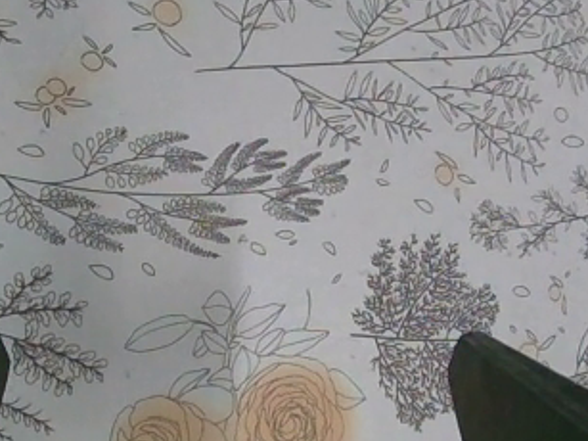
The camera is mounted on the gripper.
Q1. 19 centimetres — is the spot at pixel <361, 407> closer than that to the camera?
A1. No

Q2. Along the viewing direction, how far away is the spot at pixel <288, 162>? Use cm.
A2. 23.0 centimetres

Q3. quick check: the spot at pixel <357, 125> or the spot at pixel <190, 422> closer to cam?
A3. The spot at pixel <190, 422>

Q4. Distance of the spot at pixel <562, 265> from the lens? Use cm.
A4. 28.2 centimetres

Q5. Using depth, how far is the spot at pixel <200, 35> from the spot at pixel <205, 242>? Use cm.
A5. 6.1 centimetres

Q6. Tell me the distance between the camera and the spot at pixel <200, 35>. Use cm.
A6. 22.0 centimetres

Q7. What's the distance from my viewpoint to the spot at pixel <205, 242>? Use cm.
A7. 21.4 centimetres

